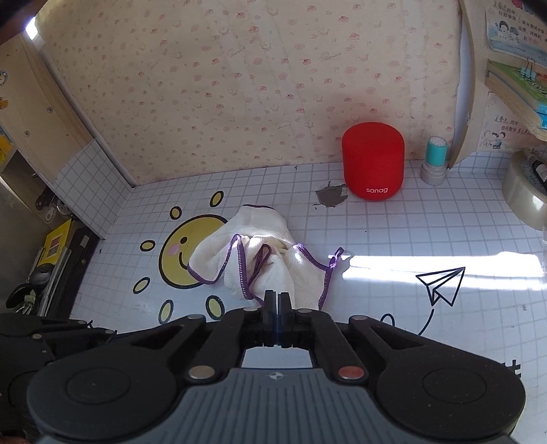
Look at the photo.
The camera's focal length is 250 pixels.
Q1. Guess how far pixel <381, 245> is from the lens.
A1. 27 centimetres

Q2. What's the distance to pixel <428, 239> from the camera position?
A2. 25 centimetres

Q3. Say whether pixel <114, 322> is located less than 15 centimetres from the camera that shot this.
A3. no

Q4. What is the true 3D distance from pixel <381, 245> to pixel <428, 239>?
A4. 6 centimetres

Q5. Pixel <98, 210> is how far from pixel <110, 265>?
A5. 12 centimetres

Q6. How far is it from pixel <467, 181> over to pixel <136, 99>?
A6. 50 centimetres

